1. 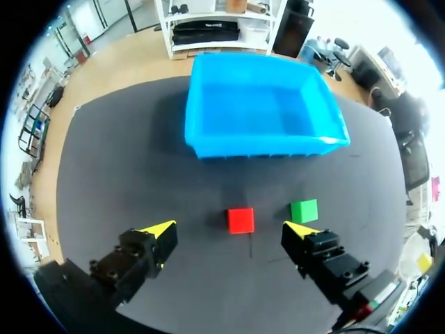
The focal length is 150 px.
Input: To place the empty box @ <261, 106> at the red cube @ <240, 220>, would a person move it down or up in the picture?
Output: down
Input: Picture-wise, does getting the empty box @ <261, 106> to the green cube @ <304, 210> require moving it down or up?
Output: down
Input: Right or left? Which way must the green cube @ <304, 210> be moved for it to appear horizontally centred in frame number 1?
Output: left
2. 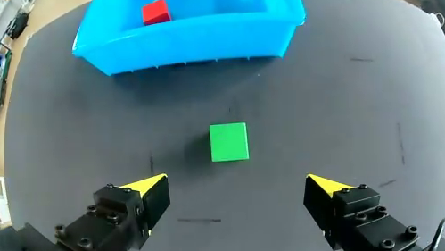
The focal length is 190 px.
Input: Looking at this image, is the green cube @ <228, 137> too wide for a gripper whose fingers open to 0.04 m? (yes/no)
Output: no
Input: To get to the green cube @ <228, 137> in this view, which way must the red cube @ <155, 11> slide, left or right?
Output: right
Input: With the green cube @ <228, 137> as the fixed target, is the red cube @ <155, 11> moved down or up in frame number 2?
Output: down
